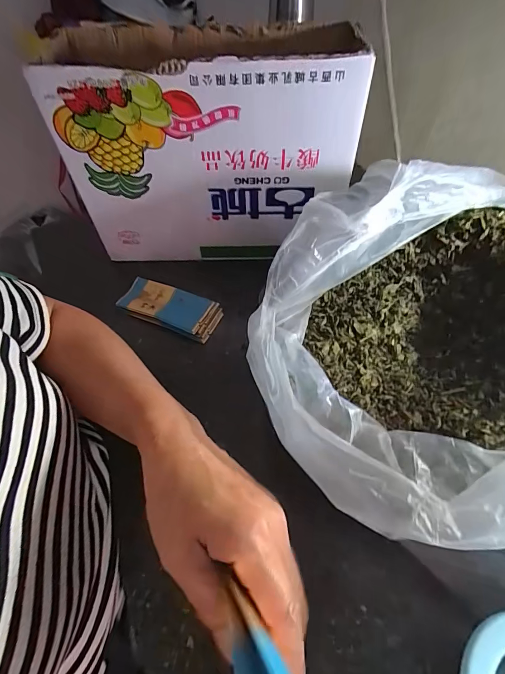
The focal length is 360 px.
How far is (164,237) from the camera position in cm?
52.8

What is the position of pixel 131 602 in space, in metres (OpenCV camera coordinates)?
(-0.102, 0.224, 0.304)

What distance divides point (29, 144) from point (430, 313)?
1209 millimetres

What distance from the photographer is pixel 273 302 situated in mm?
357

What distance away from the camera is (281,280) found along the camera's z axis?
36.5 centimetres

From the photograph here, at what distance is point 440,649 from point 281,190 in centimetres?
48.5

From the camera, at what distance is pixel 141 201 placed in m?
0.479

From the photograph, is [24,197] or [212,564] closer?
[212,564]

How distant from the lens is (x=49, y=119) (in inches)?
15.67

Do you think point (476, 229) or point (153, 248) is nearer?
point (476, 229)

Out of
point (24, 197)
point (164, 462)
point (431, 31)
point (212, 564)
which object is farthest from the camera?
point (24, 197)

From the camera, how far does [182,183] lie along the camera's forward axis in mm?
460

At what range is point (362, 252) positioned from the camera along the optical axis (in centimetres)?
35.8

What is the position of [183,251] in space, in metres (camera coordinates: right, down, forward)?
(-0.105, -0.130, 0.546)

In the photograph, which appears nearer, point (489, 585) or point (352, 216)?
point (489, 585)

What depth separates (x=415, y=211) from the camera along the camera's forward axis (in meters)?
0.355

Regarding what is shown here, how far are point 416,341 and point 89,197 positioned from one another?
44.2cm

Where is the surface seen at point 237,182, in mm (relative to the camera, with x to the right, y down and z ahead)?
(-19, -196, 457)

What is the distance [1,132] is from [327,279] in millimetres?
1163

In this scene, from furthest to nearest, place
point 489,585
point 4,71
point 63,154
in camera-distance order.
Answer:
point 4,71
point 63,154
point 489,585

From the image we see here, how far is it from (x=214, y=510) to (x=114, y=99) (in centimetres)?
40.9

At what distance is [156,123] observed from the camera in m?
0.398

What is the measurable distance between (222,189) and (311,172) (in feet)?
0.377
